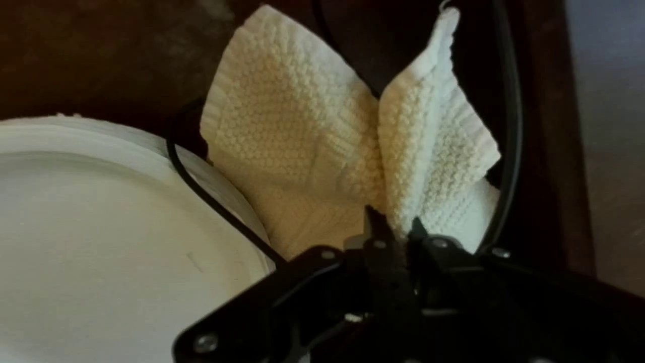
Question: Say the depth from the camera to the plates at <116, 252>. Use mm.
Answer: 245 millimetres

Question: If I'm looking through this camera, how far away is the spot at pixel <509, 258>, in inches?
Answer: 4.6 inches

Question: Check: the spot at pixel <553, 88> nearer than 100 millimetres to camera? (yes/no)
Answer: no

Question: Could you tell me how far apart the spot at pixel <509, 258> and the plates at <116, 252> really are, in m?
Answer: 0.235 metres

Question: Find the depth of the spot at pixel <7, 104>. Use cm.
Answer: 24.0 centimetres

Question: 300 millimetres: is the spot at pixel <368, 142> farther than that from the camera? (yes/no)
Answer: no

